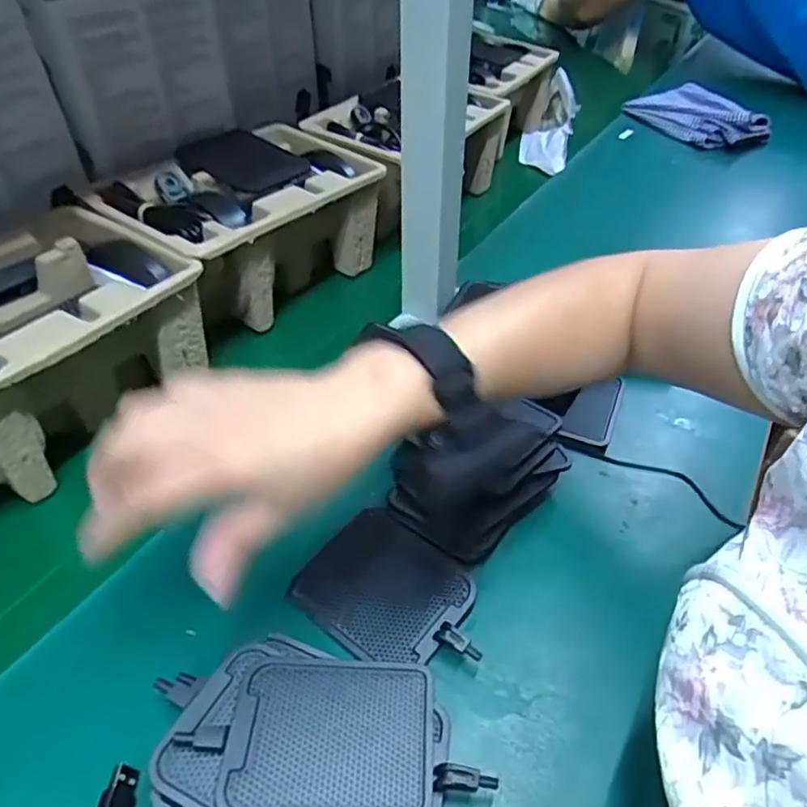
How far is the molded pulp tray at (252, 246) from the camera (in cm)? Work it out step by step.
Endpoints: (80, 197), (379, 197)
Actual span ≈ 27.8 cm
Apparent span = 379 - 80 = 299 px
Focal length ≈ 640 px
Depth = focal length × actual span / apparent span = 640 × 27.8 / 299 = 59.5 cm
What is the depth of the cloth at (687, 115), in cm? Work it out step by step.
Endpoints: (622, 107), (771, 128)
Actual span ≈ 23.9 cm
Apparent span = √((771 - 622)² + (128 - 107)²) = 150 px
Depth = focal length × actual span / apparent span = 640 × 23.9 / 150 = 102.0 cm
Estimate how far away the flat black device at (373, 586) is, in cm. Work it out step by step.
Endpoints: (325, 544), (479, 660)
Actual span ≈ 11.9 cm
Apparent span = √((479 - 325)² + (660 - 544)²) = 193 px
Depth = focal length × actual span / apparent span = 640 × 11.9 / 193 = 39.5 cm
